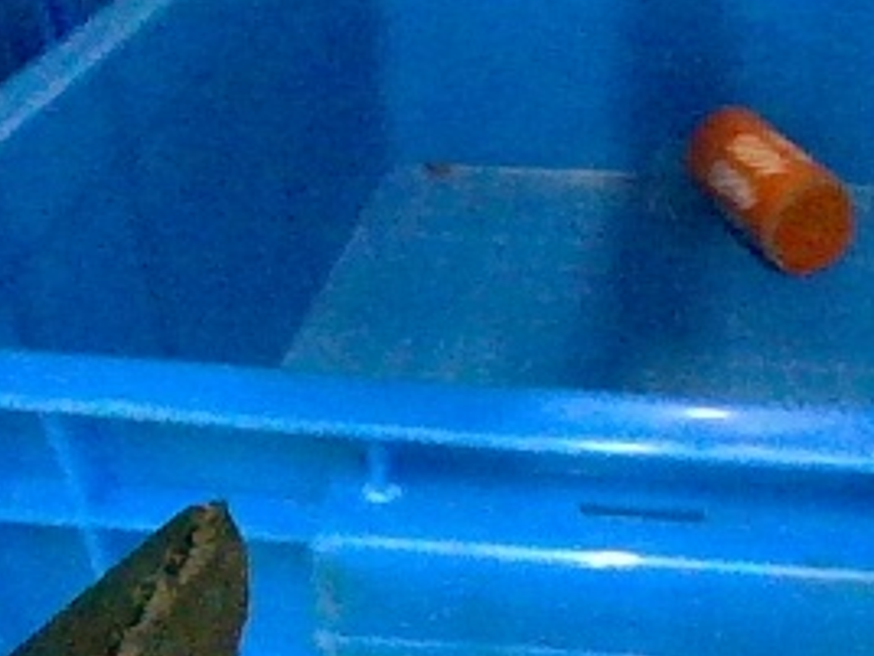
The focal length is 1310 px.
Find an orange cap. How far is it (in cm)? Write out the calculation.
Pixel: (764, 181)
Endpoints: (734, 226), (806, 154)
Apparent span = √((806 - 734)² + (226 - 154)²) = 102 px
Real span ≈ 4.2 cm
Depth = focal length · real span / apparent span = 1310 · 4.2 / 102 = 53.9 cm
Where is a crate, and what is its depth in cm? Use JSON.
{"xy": [719, 605], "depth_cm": 20.2}
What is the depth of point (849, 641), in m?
0.202
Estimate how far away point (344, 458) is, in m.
0.209
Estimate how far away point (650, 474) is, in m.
0.204
